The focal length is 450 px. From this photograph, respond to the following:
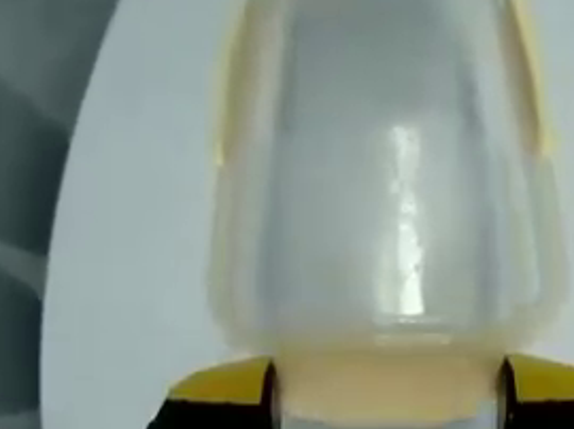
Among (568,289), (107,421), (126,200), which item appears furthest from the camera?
(126,200)

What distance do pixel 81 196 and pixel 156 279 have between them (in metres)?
0.078

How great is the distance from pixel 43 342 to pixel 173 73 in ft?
0.629

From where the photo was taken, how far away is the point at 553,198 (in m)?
0.204

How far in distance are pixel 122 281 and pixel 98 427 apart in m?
0.088

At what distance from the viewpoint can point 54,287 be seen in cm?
25.2

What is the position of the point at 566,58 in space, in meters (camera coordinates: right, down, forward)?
(0.172, -0.095, 0.229)

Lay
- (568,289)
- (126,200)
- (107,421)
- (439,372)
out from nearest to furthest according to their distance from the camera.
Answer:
1. (439,372)
2. (568,289)
3. (107,421)
4. (126,200)

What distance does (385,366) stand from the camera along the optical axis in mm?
118

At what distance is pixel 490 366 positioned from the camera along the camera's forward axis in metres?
0.108

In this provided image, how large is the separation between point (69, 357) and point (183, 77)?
0.188m

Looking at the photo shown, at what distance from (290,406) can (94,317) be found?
0.166 m

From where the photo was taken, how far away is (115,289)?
9.57 inches

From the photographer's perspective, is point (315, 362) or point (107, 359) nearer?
point (315, 362)

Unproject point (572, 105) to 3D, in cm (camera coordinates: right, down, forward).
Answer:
(16.6, -6.1, 21.9)

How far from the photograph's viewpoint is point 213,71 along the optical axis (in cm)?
27.4

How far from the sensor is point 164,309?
0.767 ft

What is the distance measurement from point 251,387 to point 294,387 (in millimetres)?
22

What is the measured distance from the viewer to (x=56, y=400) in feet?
0.762

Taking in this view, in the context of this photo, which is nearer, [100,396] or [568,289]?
[568,289]

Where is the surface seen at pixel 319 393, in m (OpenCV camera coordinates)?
(0.007, 0.050, 0.118)

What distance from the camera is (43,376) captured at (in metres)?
0.238

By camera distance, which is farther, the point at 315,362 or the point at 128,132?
the point at 128,132
